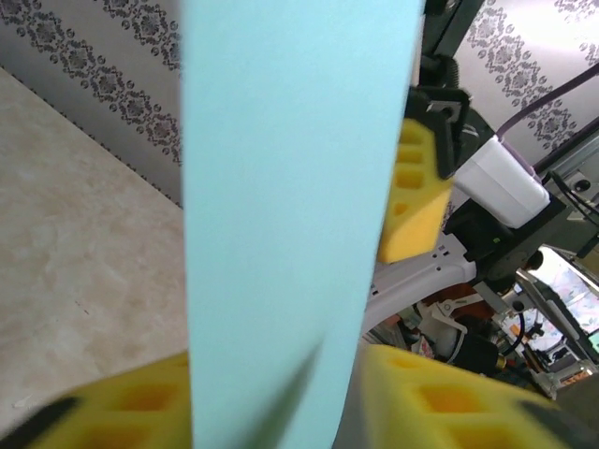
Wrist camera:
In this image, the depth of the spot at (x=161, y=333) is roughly 0.464 m.
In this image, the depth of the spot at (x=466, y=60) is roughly 0.608 m.
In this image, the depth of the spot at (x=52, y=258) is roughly 0.420 m.
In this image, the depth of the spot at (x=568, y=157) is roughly 0.631 m.
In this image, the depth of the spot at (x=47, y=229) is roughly 0.442 m.
